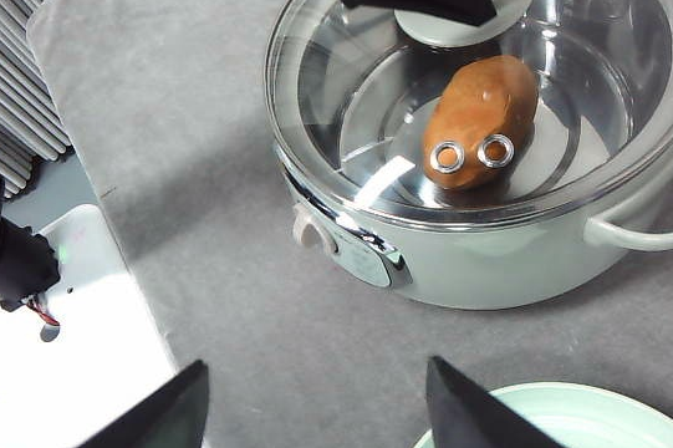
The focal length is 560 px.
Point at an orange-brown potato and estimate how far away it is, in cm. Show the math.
Pixel: (482, 120)
Edge pixels: (441, 189), (521, 60)
Apparent size = sqrt((521 - 441)**2 + (189 - 60)**2) = 152 px
Actual size ~ 9.2 cm
Depth = focal length * actual size / apparent size = 560 * 9.2 / 152 = 33.9 cm
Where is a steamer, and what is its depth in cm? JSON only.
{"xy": [491, 183], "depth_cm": 36.8}
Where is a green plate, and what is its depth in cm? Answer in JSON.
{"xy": [613, 434], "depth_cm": 32.6}
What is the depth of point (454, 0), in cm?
27.1
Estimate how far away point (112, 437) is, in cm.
8.9
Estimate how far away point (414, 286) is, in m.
0.34
